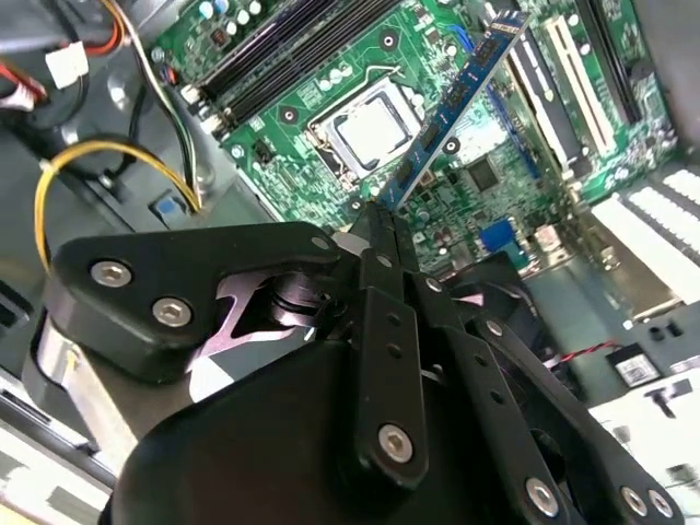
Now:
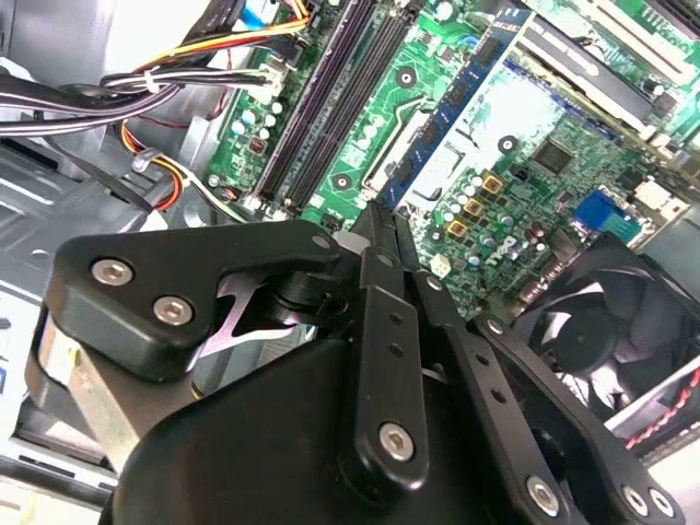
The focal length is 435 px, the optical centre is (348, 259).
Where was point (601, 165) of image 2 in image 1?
[517, 199]
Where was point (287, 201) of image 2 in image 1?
[226, 110]
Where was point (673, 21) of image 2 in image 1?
[615, 99]
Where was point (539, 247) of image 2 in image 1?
[441, 251]
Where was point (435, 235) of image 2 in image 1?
[356, 205]
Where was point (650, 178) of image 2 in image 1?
[550, 225]
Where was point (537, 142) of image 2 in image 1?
[476, 155]
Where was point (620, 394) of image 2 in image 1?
hidden
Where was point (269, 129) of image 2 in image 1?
[238, 27]
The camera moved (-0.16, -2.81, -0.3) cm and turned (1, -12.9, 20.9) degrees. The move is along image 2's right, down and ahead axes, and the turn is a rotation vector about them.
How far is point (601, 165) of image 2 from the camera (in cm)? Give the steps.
In image 1: (517, 199)
Lens distortion: small
Corrected for the turn = (517, 199) rotated by (-1, 12.9, -20.9) degrees = (603, 118)
Parallax in y = 118 − 165 = -47 px
Pixels from centre = 118 − 259 = -141 px
Depth = (focal length × move down − pixels from centre × move ahead) ÷ parallax = (435 × (-2.81) − (-141) × (-0.3)) ÷ (-47) = (-1222.35 − 42.3) ÷ (-47) = -1264.65 ÷ (-47) = 26.9 cm
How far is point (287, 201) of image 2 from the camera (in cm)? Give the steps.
In image 1: (226, 110)
Lens distortion: small
Corrected for the turn = (226, 110) rotated by (-1, 12.9, -20.9) degrees = (284, 158)
Parallax in y = 158 − 201 = -43 px
Pixels from centre = 158 − 259 = -101 px
Depth = (focal length × move down − pixels from centre × move ahead) ÷ parallax = (435 × (-2.81) − (-101) × (-0.3)) ÷ (-43) = (-1222.35 − 30.3) ÷ (-43) = -1252.65 ÷ (-43) = 29.1 cm
